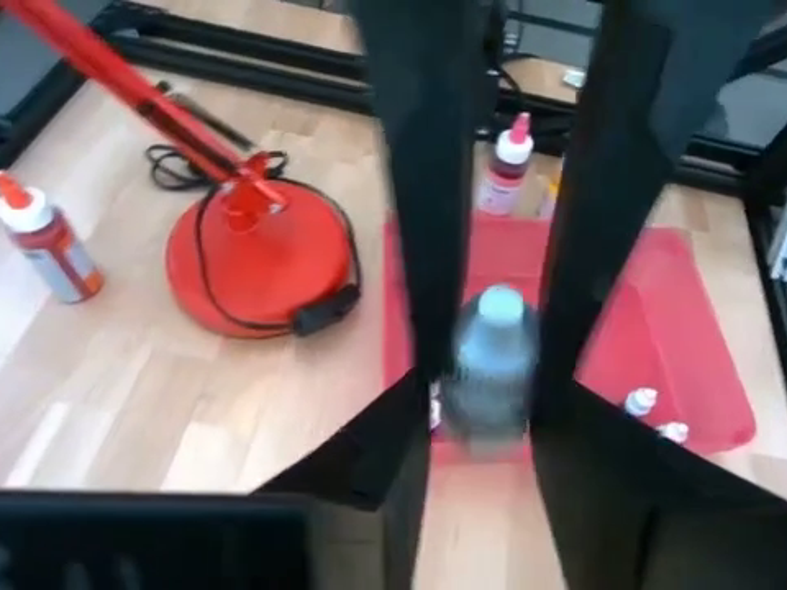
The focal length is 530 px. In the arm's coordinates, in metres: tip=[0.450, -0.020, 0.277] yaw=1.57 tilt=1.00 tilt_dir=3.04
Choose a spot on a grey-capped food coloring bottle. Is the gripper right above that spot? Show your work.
Grey-capped food coloring bottle: pixel (487, 364)
Where the gripper would land: (471, 392)
Error right in the image: about -0.004 m
Error up in the image: about -0.009 m (measured parallel to the ground, though from here the point appears above the landing spot)
Image right, in the arm's axes = (cos(yaw), sin(yaw)) = (cos(1.57), sin(1.57)) = (0.001, 1.000)
Image up, in the arm's axes = (-sin(yaw), cos(yaw)) = (-1.000, 0.001)
Move = error right * image right + error up * image up = -0.004 * (0.001, 1.000) + (-0.009) * (-1.000, 0.001) = (0.009, -0.004) m
Target = tip + move = (0.450, -0.020) + (0.009, -0.004) = (0.459, -0.024) m
Distance to move = sqrt(0.009^2 + (-0.004)^2) = 0.010 m
Lined up (within 0.02 m)? 0.010 < 0.02, so yes
